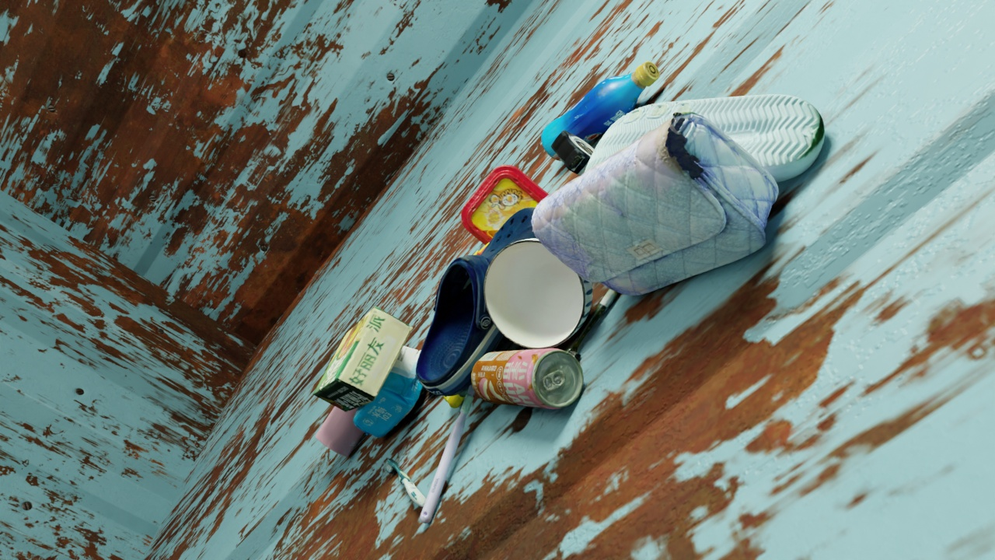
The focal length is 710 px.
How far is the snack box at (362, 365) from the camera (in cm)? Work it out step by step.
Opposite edges: (388, 314), (336, 406)
Actual size ~ 15.4 cm
Size in the image = sqrt((388 - 336)**2 + (406 - 314)**2) = 106 px
Distance = focal length * actual size / size in the image = 710 * 15.4 / 106 = 103.2 cm
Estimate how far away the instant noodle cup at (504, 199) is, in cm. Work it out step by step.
Opposite edges: (470, 232), (527, 175)
Actual size ~ 12.0 cm
Size in the image = sqrt((527 - 470)**2 + (232 - 175)**2) = 81 px
Distance = focal length * actual size / size in the image = 710 * 12.0 / 81 = 105.2 cm
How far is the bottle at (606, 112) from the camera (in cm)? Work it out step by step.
Opposite edges: (546, 151), (655, 64)
Actual size ~ 20.5 cm
Size in the image = sqrt((655 - 546)**2 + (151 - 64)**2) = 139 px
Distance = focal length * actual size / size in the image = 710 * 20.5 / 139 = 104.7 cm
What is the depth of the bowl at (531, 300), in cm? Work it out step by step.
Opposite edges: (492, 260), (576, 332)
Actual size ~ 11.8 cm
Size in the image = sqrt((576 - 492)**2 + (332 - 260)**2) = 111 px
Distance = focal length * actual size / size in the image = 710 * 11.8 / 111 = 75.5 cm
